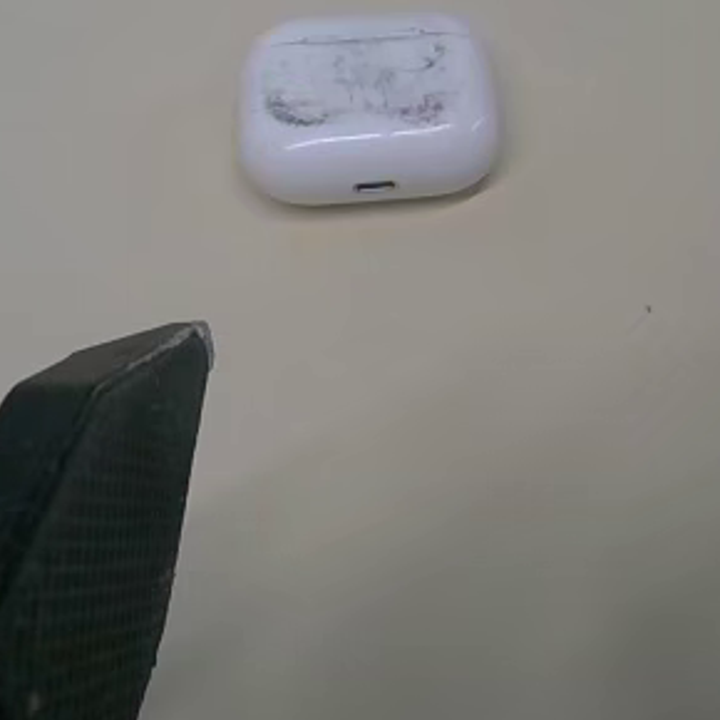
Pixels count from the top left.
| can see the white earbud case | YES |
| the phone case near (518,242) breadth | Not in this picture |
